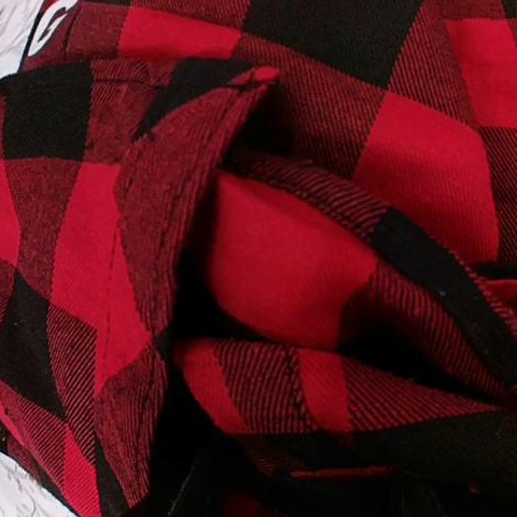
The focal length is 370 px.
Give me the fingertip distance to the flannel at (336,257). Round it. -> 0.06 metres.
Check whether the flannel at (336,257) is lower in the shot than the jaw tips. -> No.
